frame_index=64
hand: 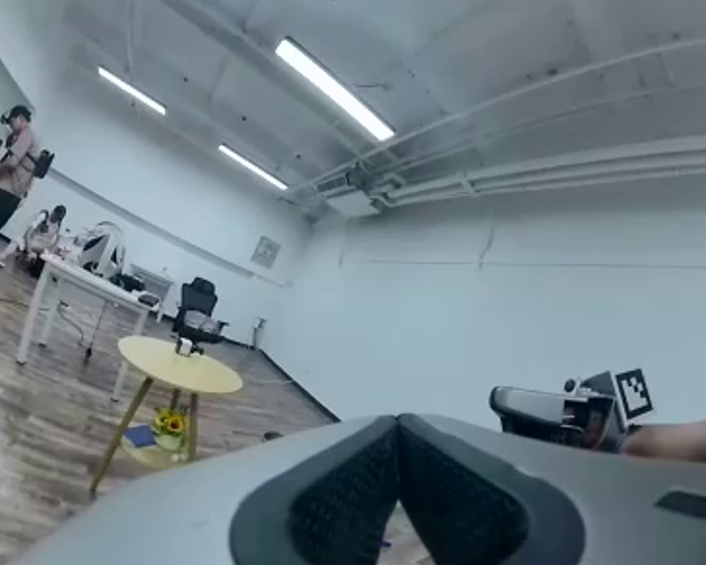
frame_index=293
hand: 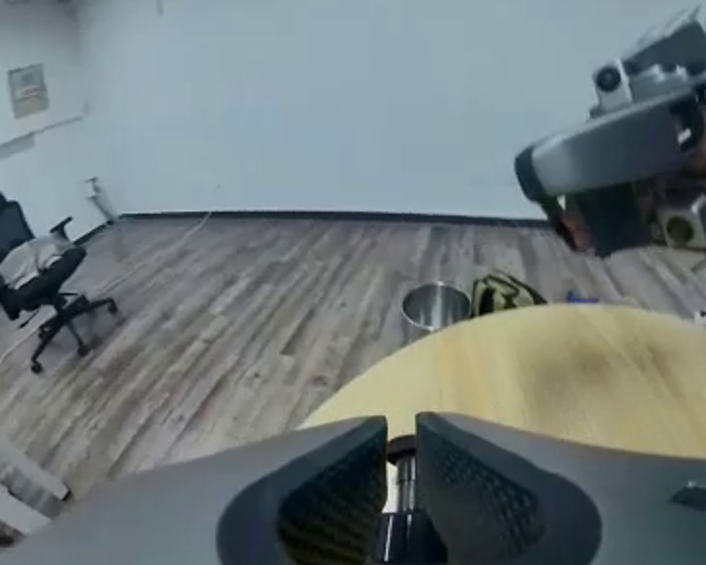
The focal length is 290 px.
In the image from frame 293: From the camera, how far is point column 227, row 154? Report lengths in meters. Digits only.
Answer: 2.52
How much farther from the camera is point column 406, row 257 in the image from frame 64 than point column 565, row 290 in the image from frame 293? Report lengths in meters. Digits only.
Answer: 2.43
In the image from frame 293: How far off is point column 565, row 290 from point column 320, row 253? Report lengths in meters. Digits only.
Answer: 1.57
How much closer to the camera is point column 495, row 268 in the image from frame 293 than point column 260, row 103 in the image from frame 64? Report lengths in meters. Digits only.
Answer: 2.23
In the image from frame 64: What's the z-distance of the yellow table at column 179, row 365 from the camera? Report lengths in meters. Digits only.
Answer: 1.31
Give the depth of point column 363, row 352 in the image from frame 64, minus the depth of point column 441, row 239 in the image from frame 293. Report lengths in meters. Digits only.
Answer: 1.72
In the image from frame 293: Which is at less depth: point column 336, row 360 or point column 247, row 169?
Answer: point column 336, row 360
